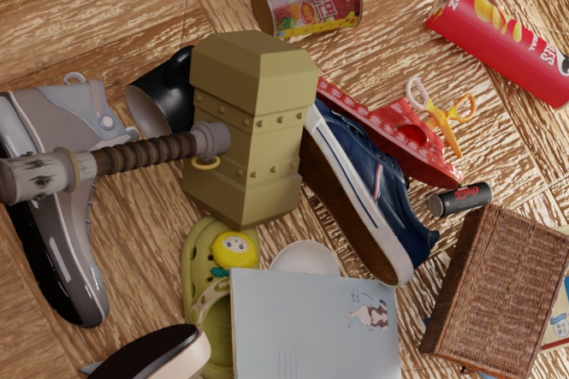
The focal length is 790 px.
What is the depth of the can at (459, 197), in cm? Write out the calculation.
Edge pixels: (428, 208), (491, 190)
Actual span across the view: about 8.5 cm
Span in the image = sqrt((491 - 428)^2 + (208 - 190)^2) = 66 px
Distance = focal length * actual span / span in the image = 790 * 8.5 / 66 = 101.7 cm
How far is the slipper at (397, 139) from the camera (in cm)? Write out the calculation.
Edge pixels: (322, 77), (452, 189)
Actual span across the view: about 20.8 cm
Span in the image = sqrt((452 - 322)^2 + (189 - 77)^2) = 172 px
Distance = focal length * actual span / span in the image = 790 * 20.8 / 172 = 95.5 cm
